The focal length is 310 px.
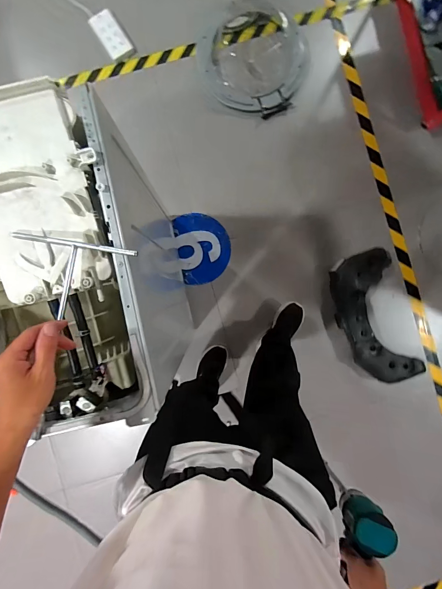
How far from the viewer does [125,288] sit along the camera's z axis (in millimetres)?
447

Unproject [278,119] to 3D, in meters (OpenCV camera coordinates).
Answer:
(0.233, -0.716, 1.233)

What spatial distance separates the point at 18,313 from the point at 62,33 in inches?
50.55

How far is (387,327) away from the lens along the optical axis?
125.6 cm

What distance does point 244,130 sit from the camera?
1.214m

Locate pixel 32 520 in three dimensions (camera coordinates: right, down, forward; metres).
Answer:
(-0.672, 0.805, 1.112)

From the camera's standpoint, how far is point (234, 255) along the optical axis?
1.255 m

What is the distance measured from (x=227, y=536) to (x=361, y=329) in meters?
1.039

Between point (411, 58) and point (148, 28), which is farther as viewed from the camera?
point (148, 28)

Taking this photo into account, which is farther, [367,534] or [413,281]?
[413,281]

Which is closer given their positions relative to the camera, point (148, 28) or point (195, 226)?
point (195, 226)

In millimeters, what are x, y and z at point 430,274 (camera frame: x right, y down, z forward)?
(819, -81, 1206)

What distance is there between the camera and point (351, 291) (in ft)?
3.825

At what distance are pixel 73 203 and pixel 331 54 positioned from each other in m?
1.321

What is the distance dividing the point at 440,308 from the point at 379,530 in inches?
41.31

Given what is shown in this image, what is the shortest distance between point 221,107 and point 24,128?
38.05 inches

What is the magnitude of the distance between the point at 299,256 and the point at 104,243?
901 mm

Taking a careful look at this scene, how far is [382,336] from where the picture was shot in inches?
49.85

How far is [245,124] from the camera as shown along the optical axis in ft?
3.978

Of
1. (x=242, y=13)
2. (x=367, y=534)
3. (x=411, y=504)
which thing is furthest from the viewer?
(x=411, y=504)

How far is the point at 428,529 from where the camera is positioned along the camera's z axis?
1.262m

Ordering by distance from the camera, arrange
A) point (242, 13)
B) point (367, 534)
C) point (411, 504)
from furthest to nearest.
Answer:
point (411, 504) > point (242, 13) > point (367, 534)

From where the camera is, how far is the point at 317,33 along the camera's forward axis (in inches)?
47.62
